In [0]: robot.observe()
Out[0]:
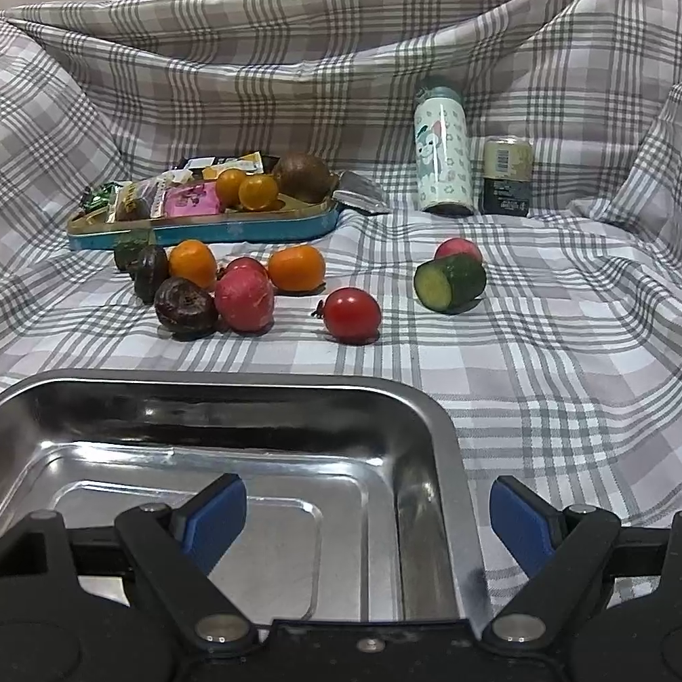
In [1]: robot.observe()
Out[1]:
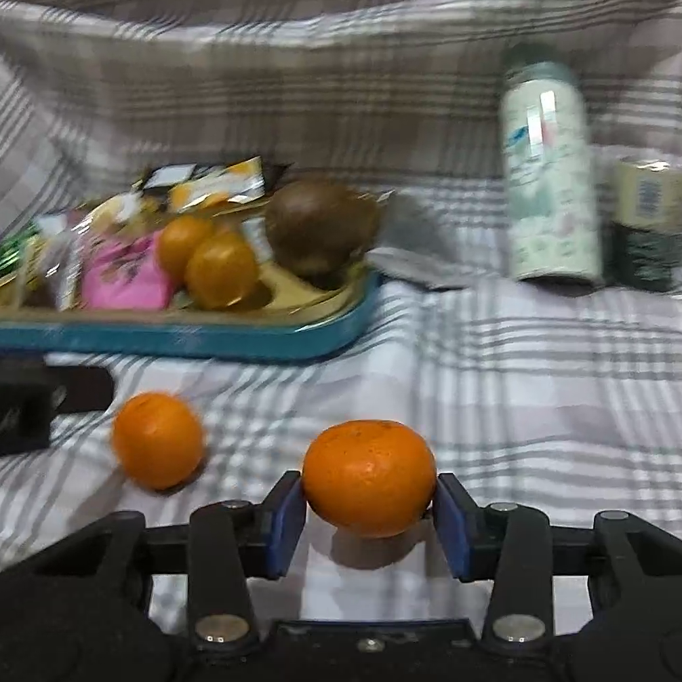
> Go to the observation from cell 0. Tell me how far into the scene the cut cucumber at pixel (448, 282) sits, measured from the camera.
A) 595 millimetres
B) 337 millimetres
B) 337 millimetres
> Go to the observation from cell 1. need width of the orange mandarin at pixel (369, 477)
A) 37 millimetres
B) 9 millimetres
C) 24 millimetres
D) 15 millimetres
A) 37 millimetres
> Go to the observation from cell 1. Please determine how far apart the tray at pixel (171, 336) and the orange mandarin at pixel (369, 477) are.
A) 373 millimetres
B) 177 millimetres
B) 177 millimetres
